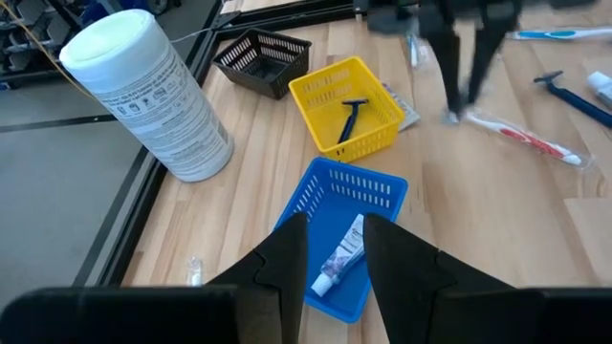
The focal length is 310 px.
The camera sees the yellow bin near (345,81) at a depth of four hundred seventy-seven millimetres.
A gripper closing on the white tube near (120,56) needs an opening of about ninety-nine millimetres.
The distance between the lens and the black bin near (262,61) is six hundred seven millimetres.
